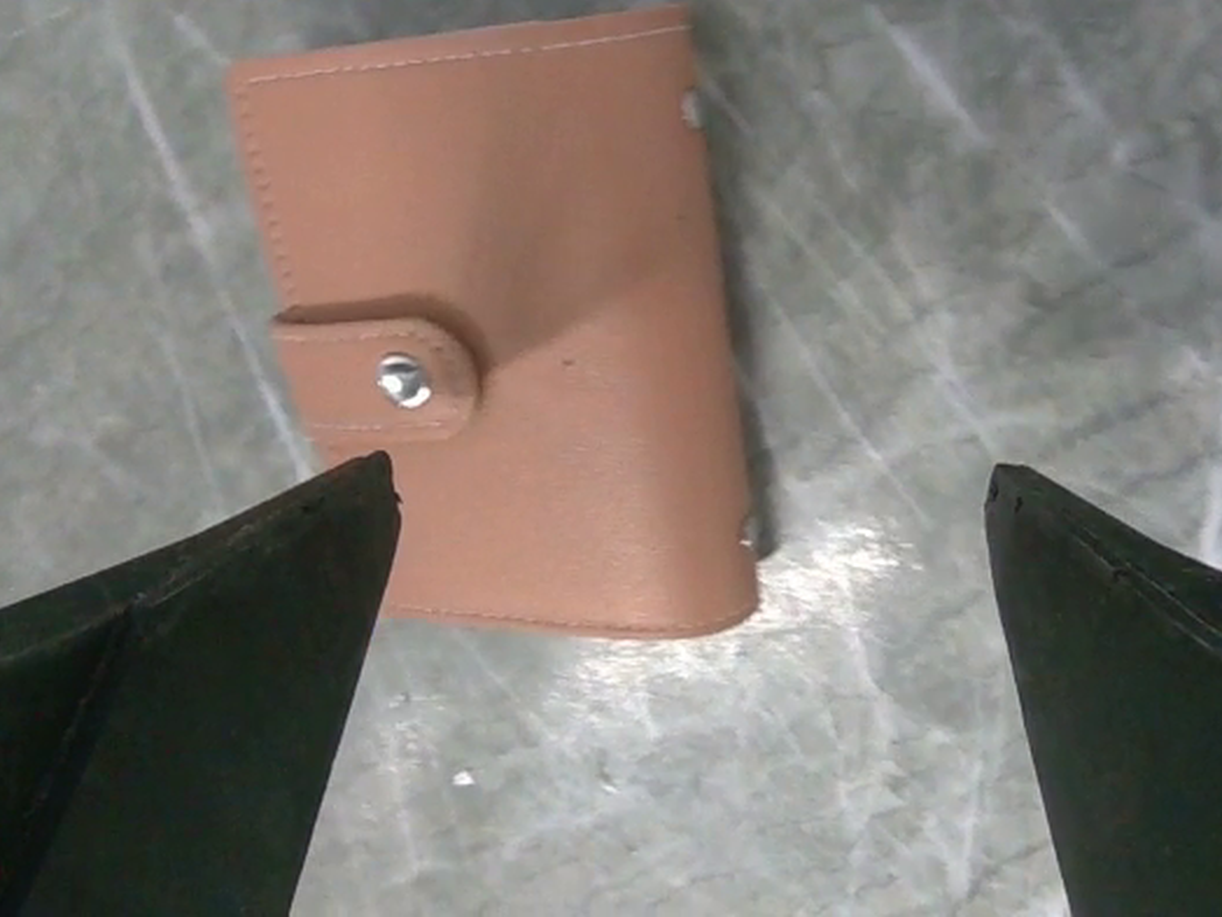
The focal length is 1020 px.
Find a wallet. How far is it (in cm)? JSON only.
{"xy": [476, 159], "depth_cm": 15.5}
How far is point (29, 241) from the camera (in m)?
0.204
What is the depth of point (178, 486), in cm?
21.8
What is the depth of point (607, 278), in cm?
15.8
